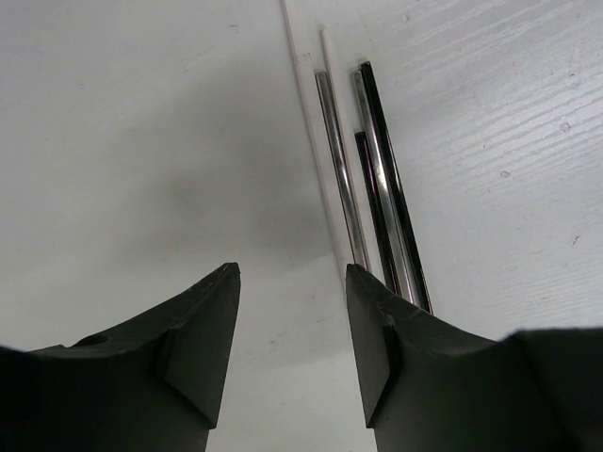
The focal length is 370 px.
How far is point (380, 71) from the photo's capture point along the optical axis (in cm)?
12.4

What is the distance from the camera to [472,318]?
178mm

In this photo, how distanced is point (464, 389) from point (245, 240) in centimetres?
12.9

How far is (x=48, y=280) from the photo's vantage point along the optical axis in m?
0.194

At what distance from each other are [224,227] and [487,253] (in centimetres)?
11.5

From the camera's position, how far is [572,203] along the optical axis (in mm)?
142

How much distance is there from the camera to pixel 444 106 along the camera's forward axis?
0.419ft

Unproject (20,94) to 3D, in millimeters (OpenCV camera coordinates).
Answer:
(-110, -53, 141)

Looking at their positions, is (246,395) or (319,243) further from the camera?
(246,395)

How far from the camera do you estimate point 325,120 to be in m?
0.135

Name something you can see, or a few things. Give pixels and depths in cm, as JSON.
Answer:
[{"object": "chopsticks", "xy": [372, 188], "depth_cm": 14.6}]

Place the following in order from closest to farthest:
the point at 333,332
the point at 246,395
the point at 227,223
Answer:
1. the point at 227,223
2. the point at 333,332
3. the point at 246,395

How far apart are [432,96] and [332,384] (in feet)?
0.542

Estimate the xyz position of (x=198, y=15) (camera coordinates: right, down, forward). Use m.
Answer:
(-0.035, -0.071, 0.121)

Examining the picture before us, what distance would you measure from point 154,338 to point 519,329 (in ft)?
0.581

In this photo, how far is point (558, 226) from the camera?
147 millimetres

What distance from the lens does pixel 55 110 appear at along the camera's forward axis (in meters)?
0.143

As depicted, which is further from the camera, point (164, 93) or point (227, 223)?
point (227, 223)
